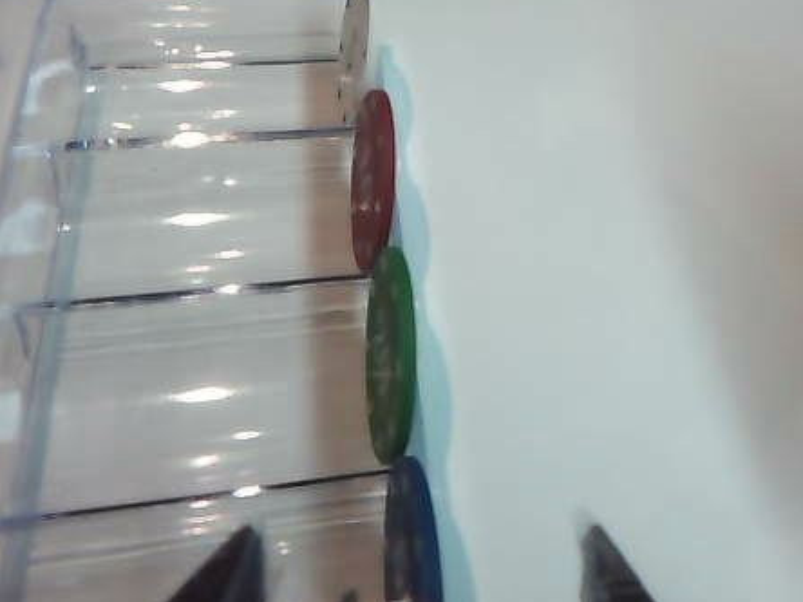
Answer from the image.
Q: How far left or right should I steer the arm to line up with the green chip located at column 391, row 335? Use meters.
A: 0.011m left
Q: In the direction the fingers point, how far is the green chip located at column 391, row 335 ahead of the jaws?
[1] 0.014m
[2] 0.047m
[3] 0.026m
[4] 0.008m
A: [2] 0.047m
